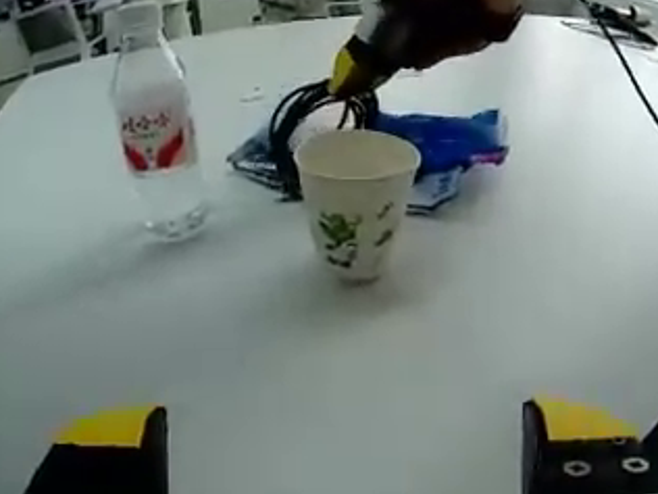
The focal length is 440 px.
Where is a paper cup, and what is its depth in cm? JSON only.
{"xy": [342, 224], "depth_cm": 25.4}
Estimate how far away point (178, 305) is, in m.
0.266
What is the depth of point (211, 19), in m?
2.948
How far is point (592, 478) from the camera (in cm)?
6.7
